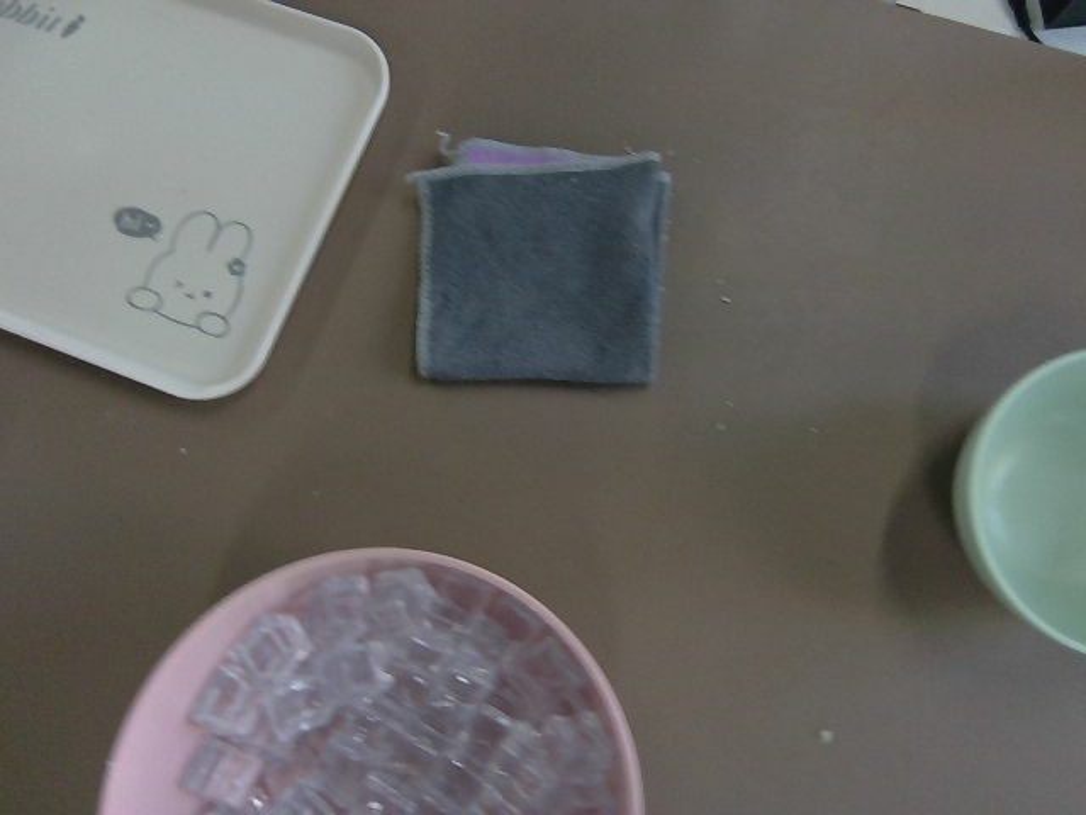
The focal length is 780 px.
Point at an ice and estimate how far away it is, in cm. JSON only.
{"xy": [221, 773], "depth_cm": 32.4}
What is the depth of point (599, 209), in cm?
41.1
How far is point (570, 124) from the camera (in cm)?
42.9
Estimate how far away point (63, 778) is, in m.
0.382
